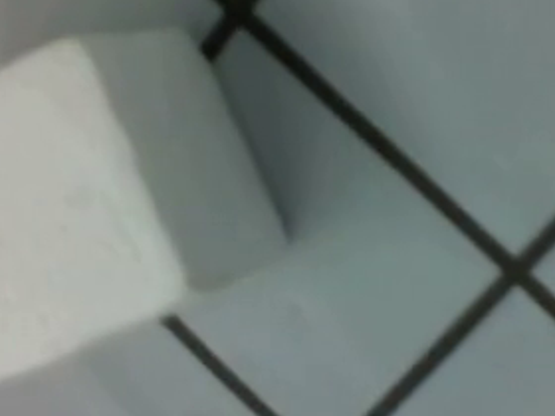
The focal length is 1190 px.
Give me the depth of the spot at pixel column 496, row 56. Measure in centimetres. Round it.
16
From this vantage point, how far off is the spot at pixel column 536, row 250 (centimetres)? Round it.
16
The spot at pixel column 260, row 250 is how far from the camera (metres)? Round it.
0.17
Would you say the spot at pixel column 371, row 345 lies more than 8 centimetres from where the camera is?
yes
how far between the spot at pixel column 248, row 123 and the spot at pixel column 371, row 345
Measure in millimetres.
37
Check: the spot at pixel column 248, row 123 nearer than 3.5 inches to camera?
no
